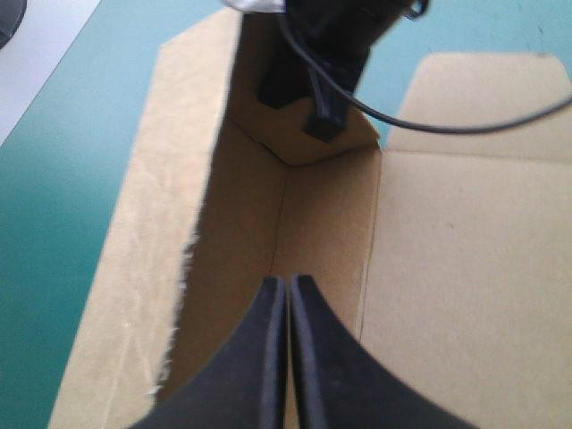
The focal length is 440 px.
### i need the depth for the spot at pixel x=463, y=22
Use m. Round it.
Maybe 0.47 metres.

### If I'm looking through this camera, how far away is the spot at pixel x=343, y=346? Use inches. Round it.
Its depth is about 3 inches.

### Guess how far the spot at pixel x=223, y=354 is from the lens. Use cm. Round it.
8 centimetres, roughly.

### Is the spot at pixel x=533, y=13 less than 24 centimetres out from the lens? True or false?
False.

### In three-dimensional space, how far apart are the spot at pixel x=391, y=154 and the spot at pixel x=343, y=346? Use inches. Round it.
Roughly 13 inches in a straight line.

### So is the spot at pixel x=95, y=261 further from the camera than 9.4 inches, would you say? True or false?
True.

